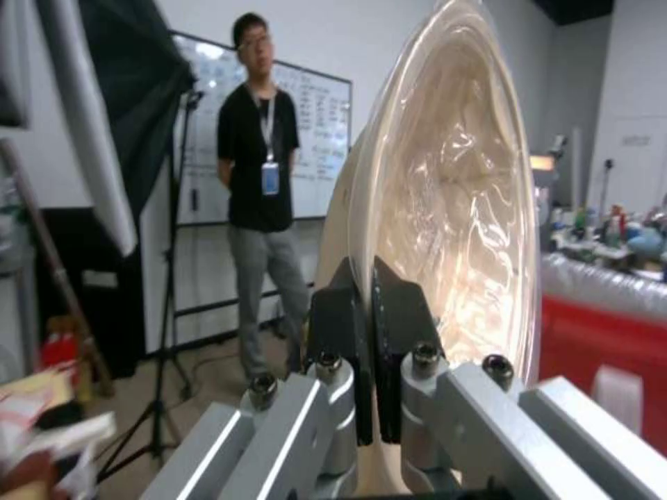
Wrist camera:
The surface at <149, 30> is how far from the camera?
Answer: 93.1 cm
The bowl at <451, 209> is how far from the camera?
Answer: 20.1 cm
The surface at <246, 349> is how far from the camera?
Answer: 195.5 cm
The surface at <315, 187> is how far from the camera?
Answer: 281.3 cm
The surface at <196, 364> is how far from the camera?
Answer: 232.5 cm
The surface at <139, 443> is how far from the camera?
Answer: 158.3 cm
